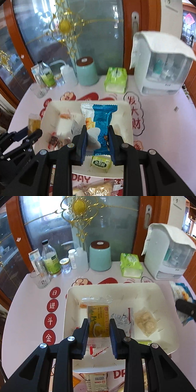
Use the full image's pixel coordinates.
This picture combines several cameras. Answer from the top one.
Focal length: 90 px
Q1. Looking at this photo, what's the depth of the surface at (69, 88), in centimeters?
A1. 51.3cm, roughly.

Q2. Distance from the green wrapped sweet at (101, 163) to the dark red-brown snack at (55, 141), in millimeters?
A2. It's about 190mm.

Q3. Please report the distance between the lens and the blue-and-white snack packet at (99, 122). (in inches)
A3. Around 4.4in.

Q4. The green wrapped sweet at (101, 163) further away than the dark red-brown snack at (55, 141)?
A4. nope

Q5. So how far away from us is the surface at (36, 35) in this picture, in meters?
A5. 0.357m.

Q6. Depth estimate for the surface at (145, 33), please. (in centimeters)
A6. The depth is 22.8cm.

